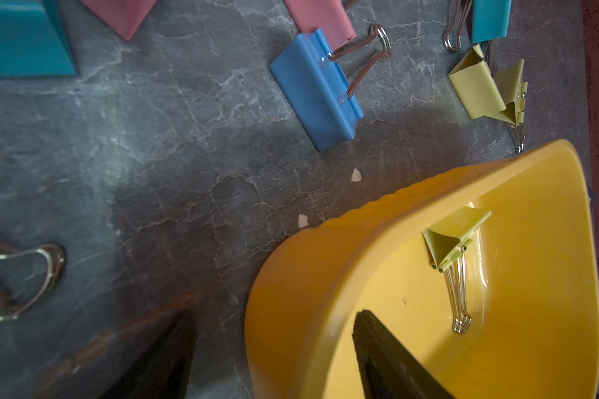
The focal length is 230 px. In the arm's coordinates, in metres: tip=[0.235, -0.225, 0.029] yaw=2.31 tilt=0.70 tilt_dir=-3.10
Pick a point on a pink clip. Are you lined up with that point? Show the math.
Pink clip: pixel (121, 7)
Spot straight below the gripper: (256, 304)
Gap right in the picture ~ -0.057 m
Gap up in the picture ~ 0.109 m
Picture right, in the arm's axes = (cos(yaw), sin(yaw)) = (cos(2.31), sin(2.31)) = (-0.674, 0.739)
Picture up, in the arm's axes = (-sin(yaw), cos(yaw)) = (-0.739, -0.674)
Move = gap right * picture right + gap up * picture up = -0.057 * (-0.674, 0.739) + 0.109 * (-0.739, -0.674) = (-0.042, -0.116) m
Goal = tip + move = (0.235, -0.225) + (-0.042, -0.116) = (0.193, -0.341) m
Distance to move = sqrt((-0.042)**2 + (-0.116)**2) = 0.123 m
Lined up (within 0.02 m)? 0.123 >= 0.02, so no
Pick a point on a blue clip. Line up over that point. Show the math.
Blue clip: pixel (308, 73)
Spot straight below the gripper: (256, 304)
Gap right in the picture ~ 0.017 m
Gap up in the picture ~ 0.102 m
Picture right, in the arm's axes = (cos(yaw), sin(yaw)) = (cos(2.31), sin(2.31)) = (-0.674, 0.739)
Picture up, in the arm's axes = (-sin(yaw), cos(yaw)) = (-0.739, -0.674)
Move = gap right * picture right + gap up * picture up = 0.017 * (-0.674, 0.739) + 0.102 * (-0.739, -0.674) = (-0.087, -0.056) m
Goal = tip + move = (0.235, -0.225) + (-0.087, -0.056) = (0.148, -0.281) m
Distance to move = sqrt((-0.087)**2 + (-0.056)**2) = 0.103 m
Lined up before the move (within 0.02 m)? 0.103 >= 0.02, so no
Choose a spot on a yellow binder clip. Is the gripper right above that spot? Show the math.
Yellow binder clip: pixel (492, 96)
Spot straight below the gripper: (256, 304)
Gap right in the picture ~ 0.209 m
Gap up in the picture ~ 0.130 m
Picture right, in the arm's axes = (cos(yaw), sin(yaw)) = (cos(2.31), sin(2.31)) = (-0.674, 0.739)
Picture up, in the arm's axes = (-sin(yaw), cos(yaw)) = (-0.739, -0.674)
Move = gap right * picture right + gap up * picture up = 0.209 * (-0.674, 0.739) + 0.130 * (-0.739, -0.674) = (-0.237, 0.067) m
Goal = tip + move = (0.235, -0.225) + (-0.237, 0.067) = (-0.002, -0.158) m
Distance to move = sqrt((-0.237)**2 + 0.067**2) = 0.246 m
Lined up (within 0.02 m)? 0.246 >= 0.02, so no
